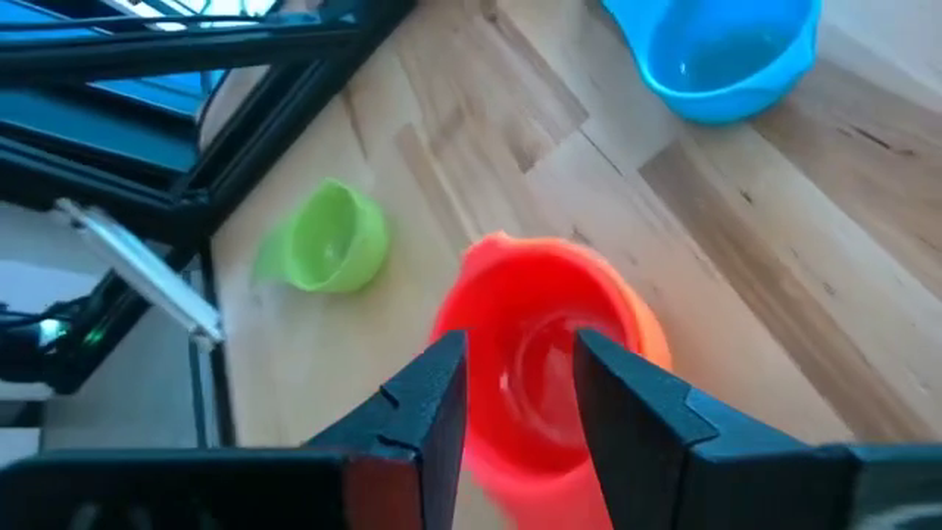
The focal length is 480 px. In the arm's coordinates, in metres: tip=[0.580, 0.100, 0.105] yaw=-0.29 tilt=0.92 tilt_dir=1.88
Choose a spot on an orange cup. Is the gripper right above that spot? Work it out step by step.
Orange cup: pixel (646, 331)
Where the gripper would land: (663, 388)
Error right in the image ≈ 0.009 m, ignoring height (the point only appears left of the landing spot because of the viewpoint)
Error up in the image ≈ 0.013 m
Image right, in the arm's axes = (cos(yaw), sin(yaw)) = (cos(-0.29), sin(-0.29)) = (0.958, -0.286)
Image up, in the arm's axes = (-sin(yaw), cos(yaw)) = (0.286, 0.958)
Move = error right × image right + error up × image up = 0.009 × (0.958, -0.286) + 0.013 × (0.286, 0.958) = (0.012, 0.010) m
Goal = tip + move = (0.580, 0.100) + (0.012, 0.010) = (0.592, 0.110) m
Length of the move = √(0.012² + 0.010²) = 0.016 m
Lined up (within 0.02 m)? 0.016 < 0.02, so yes
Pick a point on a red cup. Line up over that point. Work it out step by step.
Red cup: pixel (537, 367)
Where the gripper would land: (663, 388)
Error right in the image ≈ -0.042 m
Error up in the image ≈ 0.008 m
Image right, in the arm's axes = (cos(yaw), sin(yaw)) = (cos(-0.29), sin(-0.29)) = (0.958, -0.286)
Image up, in the arm's axes = (-sin(yaw), cos(yaw)) = (0.286, 0.958)
Move = error right × image right + error up × image up = -0.042 × (0.958, -0.286) + 0.008 × (0.286, 0.958) = (-0.038, 0.020) m
Goal = tip + move = (0.580, 0.100) + (-0.038, 0.020) = (0.542, 0.120) m
Length of the move = √((-0.038)² + 0.020²) = 0.043 m
Lined up before moving (within 0.02 m)? 0.043 ≥ 0.02, so no
